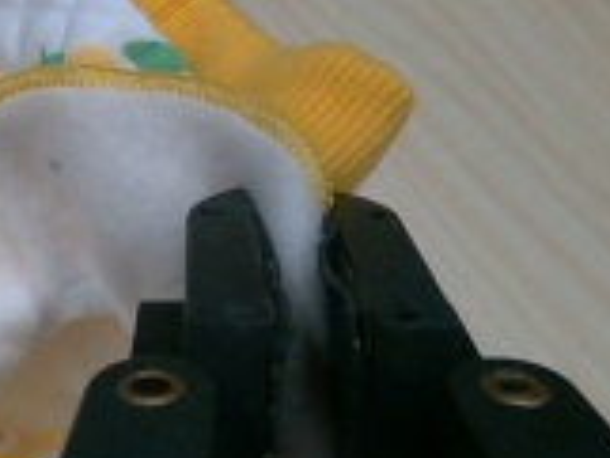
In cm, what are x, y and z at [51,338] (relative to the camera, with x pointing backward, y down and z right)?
(-11.4, 1.6, -3.6)

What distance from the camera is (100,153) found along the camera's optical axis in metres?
0.098

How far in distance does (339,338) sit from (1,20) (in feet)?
0.275

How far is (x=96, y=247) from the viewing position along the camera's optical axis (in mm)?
106

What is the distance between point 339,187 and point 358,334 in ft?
0.106

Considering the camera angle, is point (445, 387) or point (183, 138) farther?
point (183, 138)

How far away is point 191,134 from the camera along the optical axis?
0.096m

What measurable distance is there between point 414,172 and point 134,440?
0.584 feet

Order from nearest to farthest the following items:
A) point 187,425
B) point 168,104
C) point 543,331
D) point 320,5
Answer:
point 187,425, point 168,104, point 543,331, point 320,5

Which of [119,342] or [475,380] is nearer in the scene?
[475,380]

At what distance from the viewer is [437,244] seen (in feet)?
0.734

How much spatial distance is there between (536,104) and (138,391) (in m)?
0.207

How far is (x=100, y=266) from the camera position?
0.107 metres

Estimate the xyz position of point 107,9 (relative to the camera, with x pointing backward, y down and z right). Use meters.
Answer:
(-0.121, -0.033, -0.030)

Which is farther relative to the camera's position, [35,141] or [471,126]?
[471,126]

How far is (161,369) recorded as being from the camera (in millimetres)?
71

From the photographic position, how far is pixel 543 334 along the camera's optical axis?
0.219m

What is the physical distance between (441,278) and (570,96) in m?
0.079

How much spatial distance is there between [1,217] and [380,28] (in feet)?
0.553

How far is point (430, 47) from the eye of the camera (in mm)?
253

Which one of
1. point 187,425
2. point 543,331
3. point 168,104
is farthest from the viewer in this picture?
point 543,331

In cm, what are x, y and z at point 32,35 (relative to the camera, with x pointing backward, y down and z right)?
(-12.6, -3.1, -4.3)

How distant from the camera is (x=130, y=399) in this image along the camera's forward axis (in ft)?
0.222
